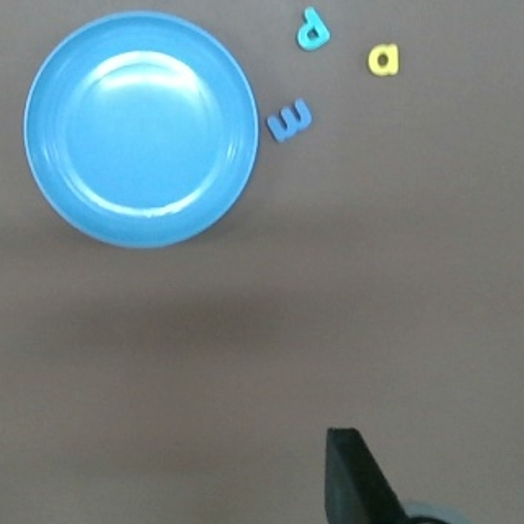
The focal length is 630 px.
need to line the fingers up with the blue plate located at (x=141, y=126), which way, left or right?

It's left for the blue plate located at (x=141, y=126).

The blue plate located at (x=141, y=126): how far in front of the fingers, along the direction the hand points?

Around 398 millimetres to go.

